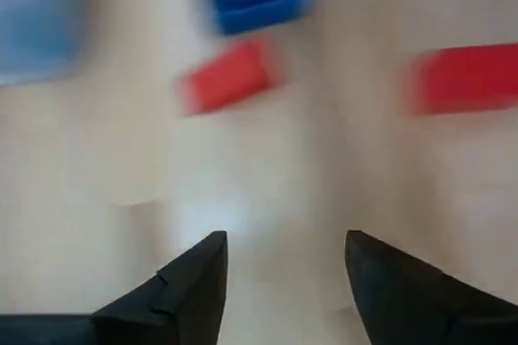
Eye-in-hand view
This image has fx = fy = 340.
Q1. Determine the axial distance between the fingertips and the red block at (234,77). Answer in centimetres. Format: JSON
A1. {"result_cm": 12.4}

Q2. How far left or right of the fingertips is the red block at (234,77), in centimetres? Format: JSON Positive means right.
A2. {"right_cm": -2.3}

